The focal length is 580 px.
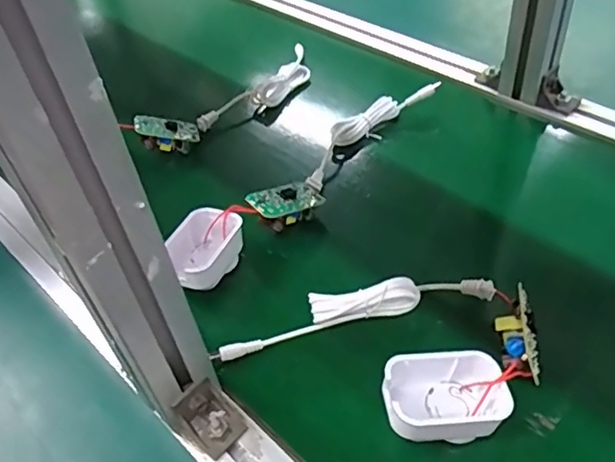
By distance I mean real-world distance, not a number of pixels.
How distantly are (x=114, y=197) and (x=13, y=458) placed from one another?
228mm

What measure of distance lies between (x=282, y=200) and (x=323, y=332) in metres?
0.12

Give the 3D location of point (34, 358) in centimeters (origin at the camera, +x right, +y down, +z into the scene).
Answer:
(-19.7, 9.2, 41.9)

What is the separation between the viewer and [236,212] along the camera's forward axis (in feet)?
1.51

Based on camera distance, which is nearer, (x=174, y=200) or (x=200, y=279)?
(x=200, y=279)

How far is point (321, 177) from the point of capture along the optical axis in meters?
0.52

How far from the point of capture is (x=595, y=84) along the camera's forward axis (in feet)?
2.12

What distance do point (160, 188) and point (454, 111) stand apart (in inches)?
12.18

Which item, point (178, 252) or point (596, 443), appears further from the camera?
point (178, 252)

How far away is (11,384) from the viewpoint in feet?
1.33

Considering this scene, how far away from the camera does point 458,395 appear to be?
367mm

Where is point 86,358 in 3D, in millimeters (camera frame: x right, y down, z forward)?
(-158, 91, 415)

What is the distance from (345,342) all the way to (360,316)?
0.84 inches

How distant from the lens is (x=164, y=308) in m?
0.30

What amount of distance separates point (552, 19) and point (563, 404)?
1.117ft

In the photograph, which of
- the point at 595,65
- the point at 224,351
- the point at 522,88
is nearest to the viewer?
the point at 224,351

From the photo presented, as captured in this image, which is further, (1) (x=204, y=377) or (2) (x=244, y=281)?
(2) (x=244, y=281)

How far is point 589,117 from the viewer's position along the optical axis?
0.56 metres

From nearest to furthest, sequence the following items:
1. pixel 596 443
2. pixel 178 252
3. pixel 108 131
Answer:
pixel 108 131 → pixel 596 443 → pixel 178 252

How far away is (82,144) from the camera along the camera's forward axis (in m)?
0.22

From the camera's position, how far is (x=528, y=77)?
0.56m

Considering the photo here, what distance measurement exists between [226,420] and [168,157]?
301 millimetres

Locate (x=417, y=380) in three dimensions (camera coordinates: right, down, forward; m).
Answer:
(0.069, 0.094, 0.366)
